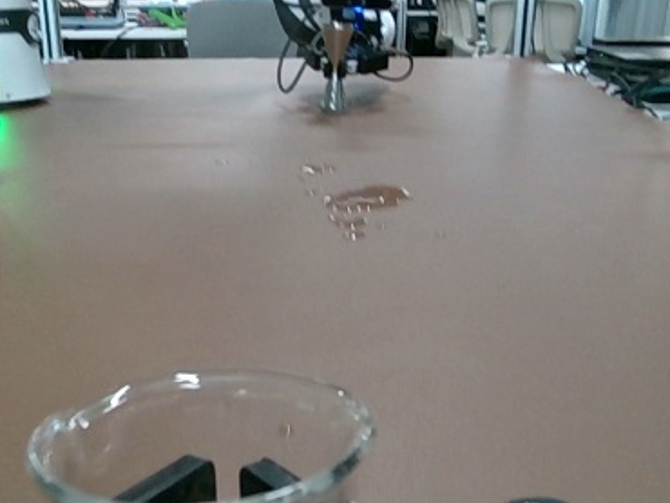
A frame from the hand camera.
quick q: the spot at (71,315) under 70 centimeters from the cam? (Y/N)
Y
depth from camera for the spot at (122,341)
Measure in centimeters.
39.6 centimeters
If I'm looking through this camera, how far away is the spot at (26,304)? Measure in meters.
0.434 meters
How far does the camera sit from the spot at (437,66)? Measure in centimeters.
158.7 centimeters
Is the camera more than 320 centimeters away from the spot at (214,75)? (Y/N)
N
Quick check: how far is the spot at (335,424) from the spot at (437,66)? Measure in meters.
1.527 meters
